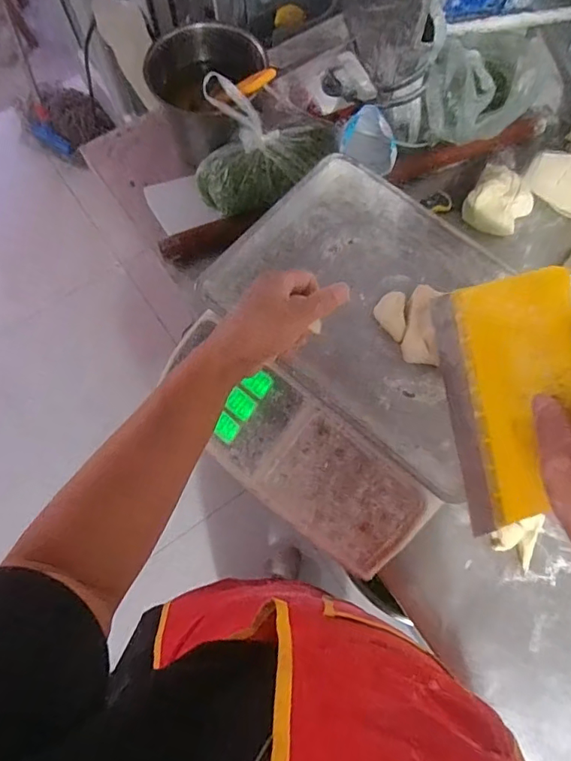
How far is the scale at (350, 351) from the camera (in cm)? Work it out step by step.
Edge pixels: (198, 281), (464, 494)
Physical size ≈ 36.7 cm
Size in the image = √((464 - 198)² + (494 - 281)²) = 341 px
Focal length ≈ 490 px
Distance from the camera = focal length × physical size / size in the image = 490 × 36.7 / 341 = 52.7 cm
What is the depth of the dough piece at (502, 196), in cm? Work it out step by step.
Edge pixels: (516, 172), (478, 231)
Physical size ≈ 9.1 cm
Size in the image = √((516 - 478)² + (231 - 172)²) = 70 px
Distance from the camera = focal length × physical size / size in the image = 490 × 9.1 / 70 = 63.7 cm
